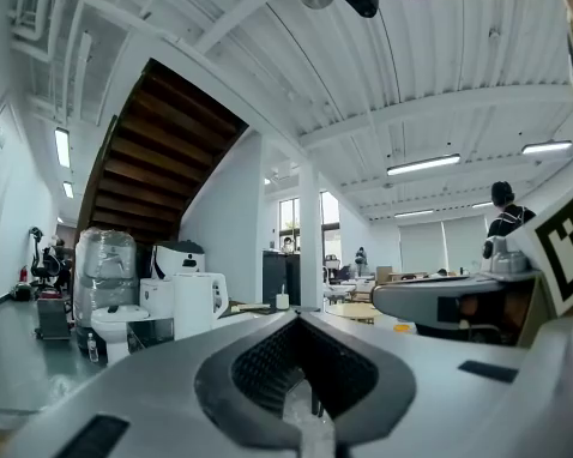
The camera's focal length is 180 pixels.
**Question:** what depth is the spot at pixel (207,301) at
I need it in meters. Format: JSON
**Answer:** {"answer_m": 0.62}

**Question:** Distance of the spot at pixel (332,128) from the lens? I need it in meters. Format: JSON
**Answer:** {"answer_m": 2.09}

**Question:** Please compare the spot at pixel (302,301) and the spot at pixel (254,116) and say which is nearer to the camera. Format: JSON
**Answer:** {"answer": "spot at pixel (254,116)"}

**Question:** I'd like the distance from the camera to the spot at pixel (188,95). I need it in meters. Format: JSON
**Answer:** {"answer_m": 1.43}

